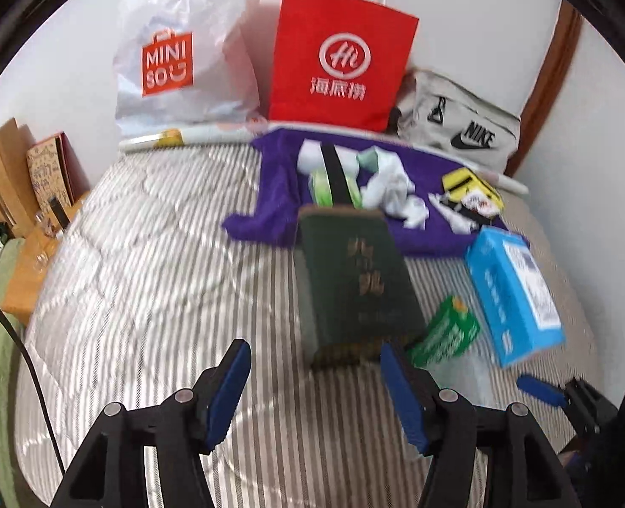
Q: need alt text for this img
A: Black robot grippers with blue pads in front of a thick dark book and assorted items on a striped mattress-like surface.
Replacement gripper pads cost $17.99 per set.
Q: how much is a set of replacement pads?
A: A set of replacement gripper pads costs $17.99.
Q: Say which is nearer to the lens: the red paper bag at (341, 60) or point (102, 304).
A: Point (102, 304)
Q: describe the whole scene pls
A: A striped, quilted mattress-like surface holds a thick dark book, a blue box, a green packet and a purple cloth with small items on it. Three bags stand at the back: a white Miniso bag, a red one with a Hi logo and a whitish Nike one. Black gripper jaws with blue pads reach in from the bottom.
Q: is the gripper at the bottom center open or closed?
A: It's open, with a wide gap between the two blue-padded jaws.
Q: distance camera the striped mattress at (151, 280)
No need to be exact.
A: 0.21 m
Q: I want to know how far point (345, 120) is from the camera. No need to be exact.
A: 0.44 m
